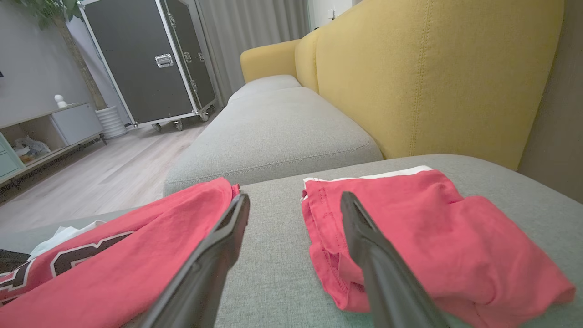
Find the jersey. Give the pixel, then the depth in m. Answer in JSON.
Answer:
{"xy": [137, 237], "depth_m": 0.224}

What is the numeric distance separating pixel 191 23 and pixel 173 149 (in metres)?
1.860

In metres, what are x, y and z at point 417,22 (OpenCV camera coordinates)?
(0.229, -0.291, 0.397)

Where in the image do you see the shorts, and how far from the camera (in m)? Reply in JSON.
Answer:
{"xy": [410, 218], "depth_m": 0.178}

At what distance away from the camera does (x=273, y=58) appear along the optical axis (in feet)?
7.873

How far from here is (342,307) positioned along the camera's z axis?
14.4 cm

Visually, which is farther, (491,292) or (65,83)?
(65,83)

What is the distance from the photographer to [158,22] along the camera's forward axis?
196.7 cm

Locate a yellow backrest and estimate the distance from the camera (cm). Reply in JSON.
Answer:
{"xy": [410, 68], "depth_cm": 43.4}

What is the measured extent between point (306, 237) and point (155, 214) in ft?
0.599

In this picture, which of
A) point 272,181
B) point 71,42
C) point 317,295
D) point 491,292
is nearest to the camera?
point 491,292

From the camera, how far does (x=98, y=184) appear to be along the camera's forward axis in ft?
4.904

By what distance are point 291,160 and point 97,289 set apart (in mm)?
405

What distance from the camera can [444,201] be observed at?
0.220m

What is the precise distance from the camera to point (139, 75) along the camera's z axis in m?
2.149

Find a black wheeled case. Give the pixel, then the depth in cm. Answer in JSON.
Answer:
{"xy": [145, 54], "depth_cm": 207.2}

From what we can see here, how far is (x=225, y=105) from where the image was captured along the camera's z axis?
3.368m

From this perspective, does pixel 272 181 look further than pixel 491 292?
Yes

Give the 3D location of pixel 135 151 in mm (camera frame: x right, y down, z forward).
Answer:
(-1426, -280, 2041)

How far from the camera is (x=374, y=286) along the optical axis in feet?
0.227
